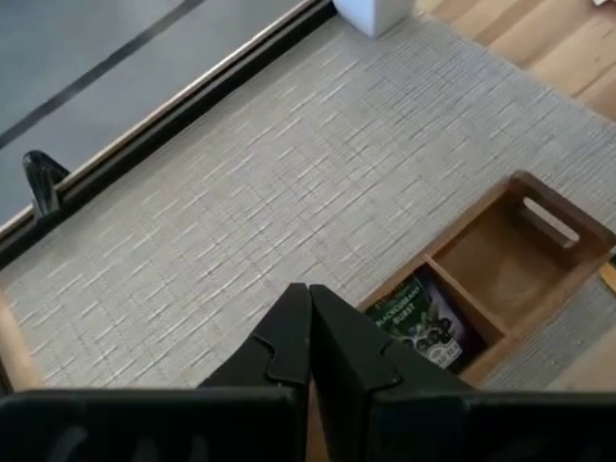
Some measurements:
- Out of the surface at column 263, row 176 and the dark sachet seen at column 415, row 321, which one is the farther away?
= surface at column 263, row 176
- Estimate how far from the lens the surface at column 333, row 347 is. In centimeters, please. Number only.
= 7.9
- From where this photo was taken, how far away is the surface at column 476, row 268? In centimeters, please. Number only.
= 31.4
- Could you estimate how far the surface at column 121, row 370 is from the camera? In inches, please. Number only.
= 12.8
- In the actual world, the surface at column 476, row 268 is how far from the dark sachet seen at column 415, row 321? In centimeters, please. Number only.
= 7.8
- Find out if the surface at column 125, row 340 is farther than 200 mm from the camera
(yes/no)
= Yes.
